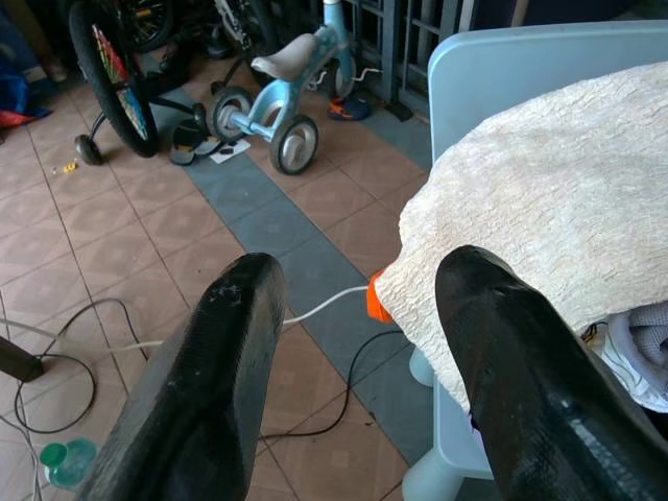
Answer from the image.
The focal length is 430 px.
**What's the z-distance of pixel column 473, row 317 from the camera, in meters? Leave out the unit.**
0.082

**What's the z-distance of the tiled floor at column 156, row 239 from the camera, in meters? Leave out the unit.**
1.115

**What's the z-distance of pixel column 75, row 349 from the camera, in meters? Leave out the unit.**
0.949

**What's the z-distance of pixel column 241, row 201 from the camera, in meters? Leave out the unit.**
1.173

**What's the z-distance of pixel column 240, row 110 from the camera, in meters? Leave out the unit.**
1.287

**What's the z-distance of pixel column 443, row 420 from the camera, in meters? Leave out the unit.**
0.512

